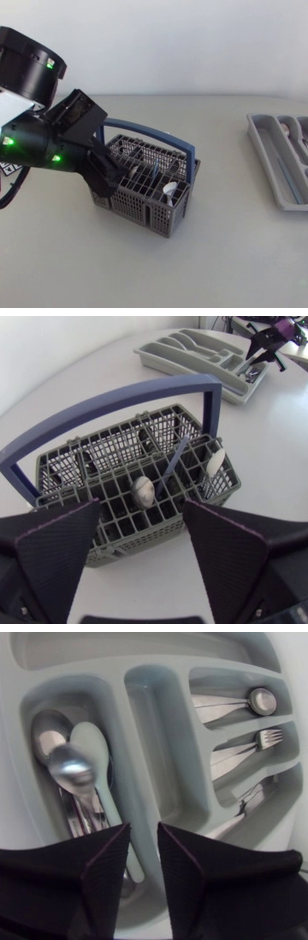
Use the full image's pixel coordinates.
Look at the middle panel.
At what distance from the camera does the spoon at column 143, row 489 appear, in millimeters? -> Maybe 178 millimeters.
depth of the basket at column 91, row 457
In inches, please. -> It's roughly 9.4 inches from the lens.
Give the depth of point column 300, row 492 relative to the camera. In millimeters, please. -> The depth is 305 millimeters.
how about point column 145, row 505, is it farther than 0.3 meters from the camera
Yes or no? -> no
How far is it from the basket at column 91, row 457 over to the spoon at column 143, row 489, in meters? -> Roughly 0.098 meters in a straight line.
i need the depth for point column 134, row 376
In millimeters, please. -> 514 millimeters, roughly.
